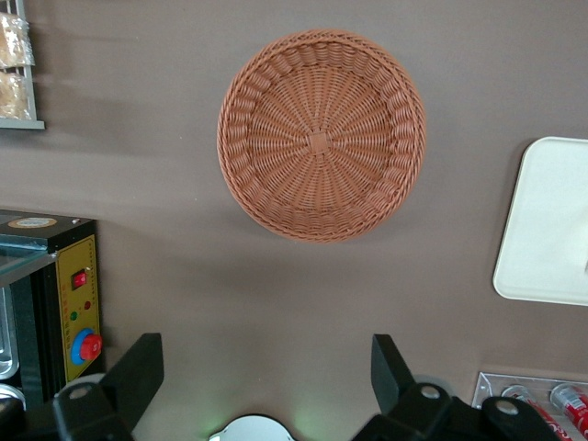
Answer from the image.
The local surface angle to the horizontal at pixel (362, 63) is 61 deg.
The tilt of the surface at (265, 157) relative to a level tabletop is 3 deg.
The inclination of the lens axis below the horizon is 76 deg.
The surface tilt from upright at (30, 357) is 78 deg.
